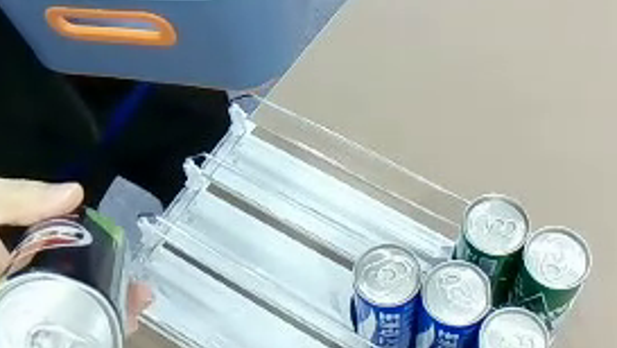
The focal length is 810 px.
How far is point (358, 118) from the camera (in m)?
0.818
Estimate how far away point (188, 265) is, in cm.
75.8
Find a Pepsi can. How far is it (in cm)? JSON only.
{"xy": [459, 288], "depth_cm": 58.1}
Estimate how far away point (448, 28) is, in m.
0.862
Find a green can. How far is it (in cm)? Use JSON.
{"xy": [554, 270], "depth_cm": 58.0}
